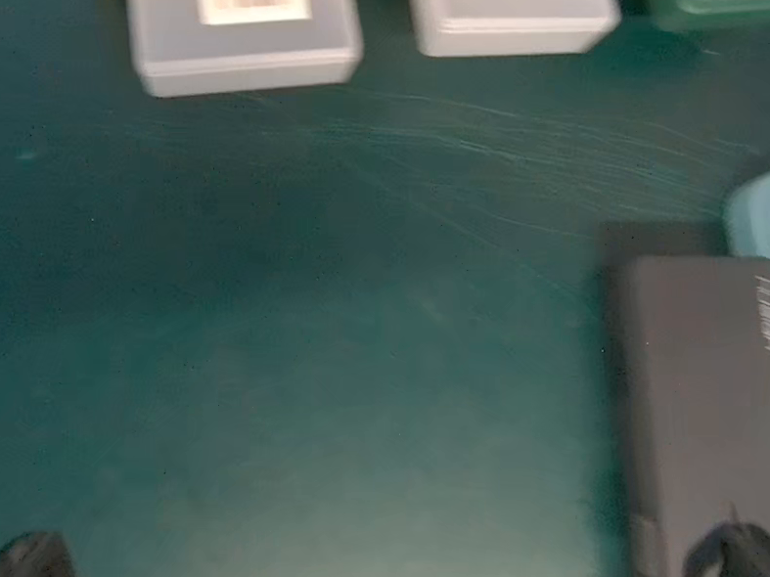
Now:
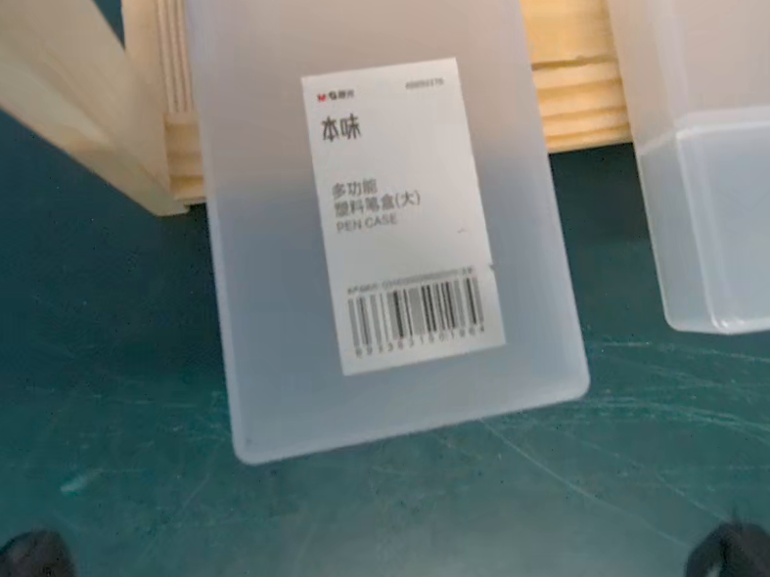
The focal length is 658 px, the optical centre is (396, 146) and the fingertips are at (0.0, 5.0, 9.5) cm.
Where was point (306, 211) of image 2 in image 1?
out of view
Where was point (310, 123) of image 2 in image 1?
out of view
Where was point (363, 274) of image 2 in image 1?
out of view
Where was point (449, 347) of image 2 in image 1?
[273, 15]
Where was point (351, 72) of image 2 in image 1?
out of view
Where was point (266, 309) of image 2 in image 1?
out of view
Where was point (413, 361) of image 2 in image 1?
[250, 21]
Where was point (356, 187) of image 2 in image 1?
out of view
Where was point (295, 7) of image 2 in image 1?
out of view
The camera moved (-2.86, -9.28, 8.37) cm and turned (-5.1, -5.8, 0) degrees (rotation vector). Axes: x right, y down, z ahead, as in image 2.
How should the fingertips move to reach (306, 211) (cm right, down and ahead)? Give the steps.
In image 1: out of view, so can't triangulate
Estimated depth: about 12.5 cm
Right of the camera = (x - centre x) * depth / focal length = (306 - 396) * 12.5 / 658 = -1.7 cm
Down from the camera = (y - centre y) * depth / focal length = (211 - 146) * 12.5 / 658 = 1.2 cm
From the fingertips = (right, down, depth) - fingertips = (-1.7, 1.2, 12.5) - (0.0, 5.0, 9.5) = (-1.7, -3.8, 3.0) cm
Between the fingers? no
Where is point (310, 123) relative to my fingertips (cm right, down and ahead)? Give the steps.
In image 1: out of view, so can't triangulate
Estimated depth: about 12.9 cm
Right of the camera = (x - centre x) * depth / focal length = (310 - 396) * 12.9 / 658 = -1.7 cm
Down from the camera = (y - centre y) * depth / focal length = (123 - 146) * 12.9 / 658 = -0.5 cm
From the fingertips = (right, down, depth) - fingertips = (-1.7, -0.5, 12.9) - (0.0, 5.0, 9.5) = (-1.7, -5.5, 3.4) cm
Between the fingers? no
